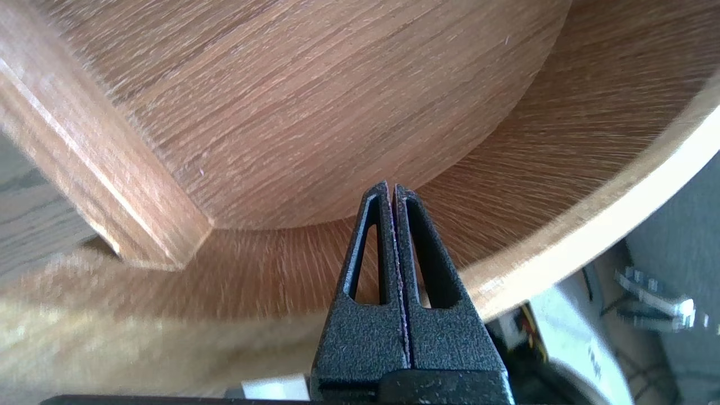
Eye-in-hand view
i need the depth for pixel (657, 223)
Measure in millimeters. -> Roughly 579 mm.
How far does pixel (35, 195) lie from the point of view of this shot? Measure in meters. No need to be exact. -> Roughly 0.63 m.
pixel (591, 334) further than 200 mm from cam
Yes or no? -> Yes.
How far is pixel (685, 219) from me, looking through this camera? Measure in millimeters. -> Roughly 521 mm.
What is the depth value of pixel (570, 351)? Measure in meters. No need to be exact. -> Roughly 0.52 m.
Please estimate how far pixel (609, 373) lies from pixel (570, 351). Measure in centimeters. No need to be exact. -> Roughly 9 cm.
